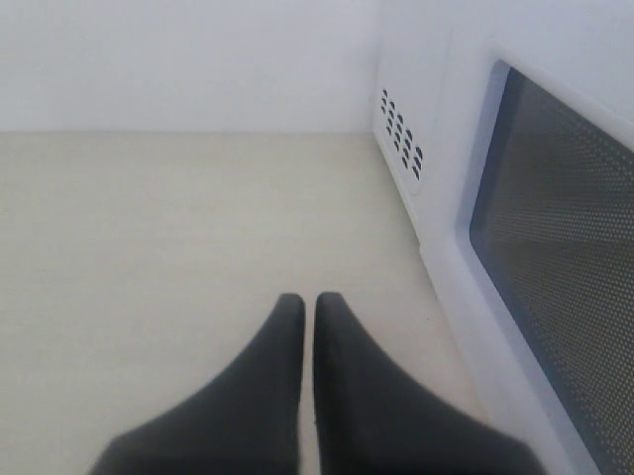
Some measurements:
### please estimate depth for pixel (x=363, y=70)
24.1 inches

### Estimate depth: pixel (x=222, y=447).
2.1 inches

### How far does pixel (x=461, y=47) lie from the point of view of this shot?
13.3 inches

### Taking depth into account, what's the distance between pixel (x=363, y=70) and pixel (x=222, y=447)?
23.6 inches

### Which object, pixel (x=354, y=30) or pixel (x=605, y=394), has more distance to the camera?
pixel (x=354, y=30)

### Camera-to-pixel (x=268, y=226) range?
19.0 inches

